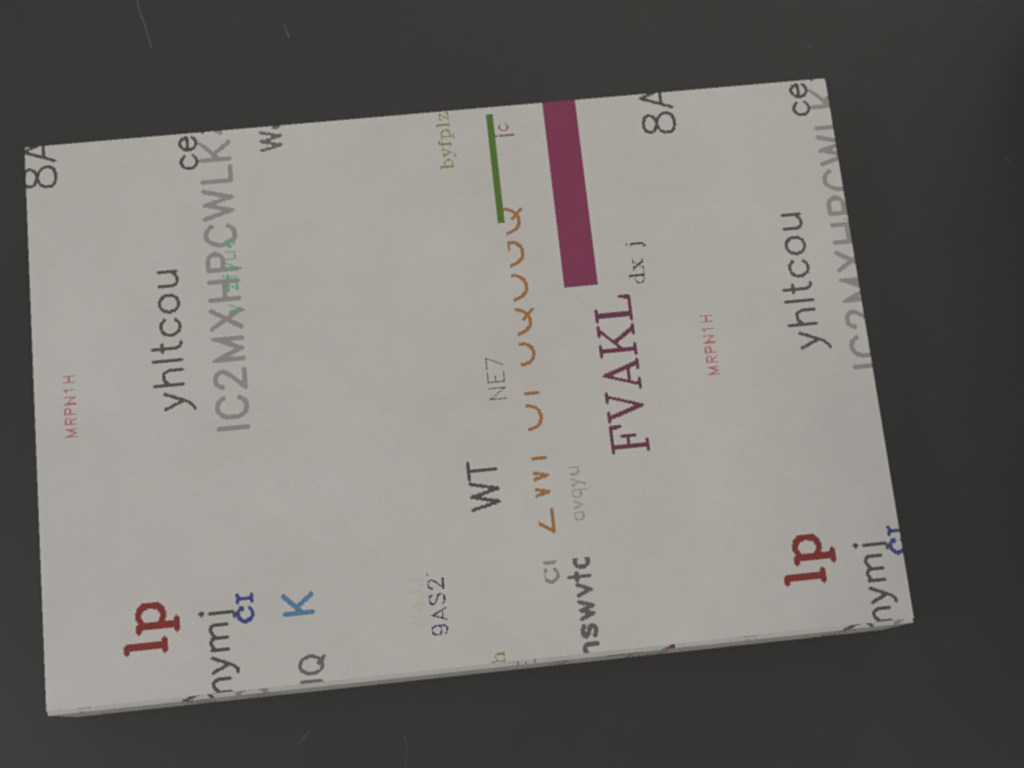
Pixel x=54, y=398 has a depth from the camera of 37.6 cm.
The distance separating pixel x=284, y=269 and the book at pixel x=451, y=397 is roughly 5.4 cm.
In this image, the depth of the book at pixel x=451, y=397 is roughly 38.0 cm.
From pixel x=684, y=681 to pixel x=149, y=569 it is 14.0 cm.
